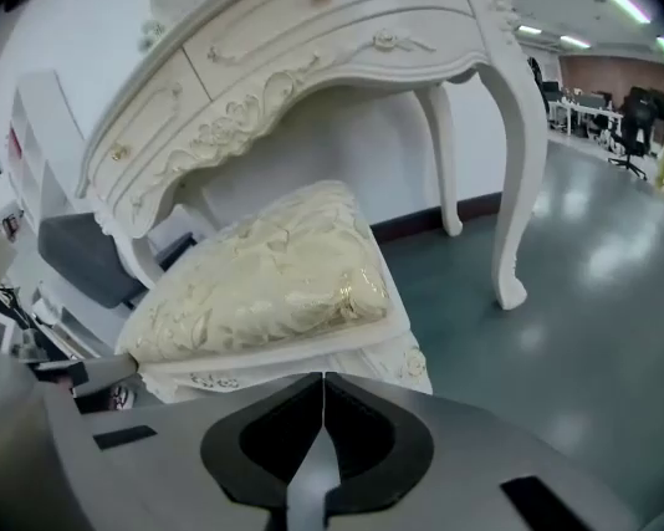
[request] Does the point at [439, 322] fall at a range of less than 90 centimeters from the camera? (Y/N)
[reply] Y.
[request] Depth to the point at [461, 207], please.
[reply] 68.4 centimeters.
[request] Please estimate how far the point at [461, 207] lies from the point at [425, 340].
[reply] 57.9 centimeters.
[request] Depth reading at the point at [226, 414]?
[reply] 5.3 centimeters.
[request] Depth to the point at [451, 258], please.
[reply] 61.4 centimeters.
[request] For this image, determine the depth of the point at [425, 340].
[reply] 45.3 centimeters.
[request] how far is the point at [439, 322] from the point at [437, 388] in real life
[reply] 18.2 centimeters.
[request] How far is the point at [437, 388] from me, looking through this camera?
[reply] 35.4 centimeters.
